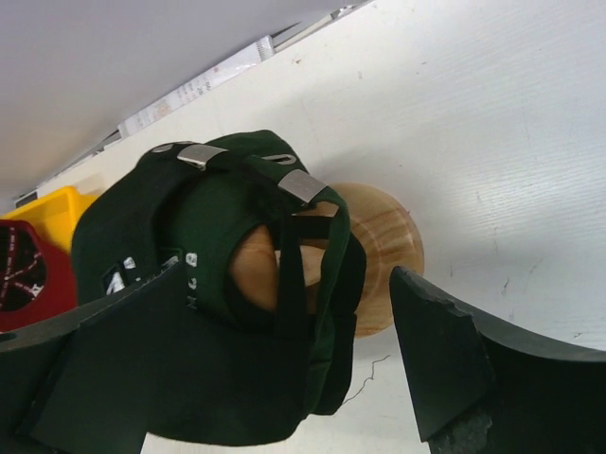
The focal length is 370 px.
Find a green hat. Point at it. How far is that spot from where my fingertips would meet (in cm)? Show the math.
Where the fingertips would meet: pixel (287, 273), depth ≈ 14.9 cm
Green hat: pixel (256, 369), depth ≈ 18.0 cm
Ahead = object depth − fingertip depth = 18.0 − 14.9 = 3.1 cm
Right of the fingertips ≈ -1.7 cm
Down from the fingertips ≈ 5.0 cm
Straight-line distance = √(ahead² + right² + down²) = √(3.1² + (-1.7)² + 5.0²) = 6.1 cm
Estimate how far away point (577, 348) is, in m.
0.07
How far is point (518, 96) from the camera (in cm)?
30.1
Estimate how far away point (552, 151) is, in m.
0.29
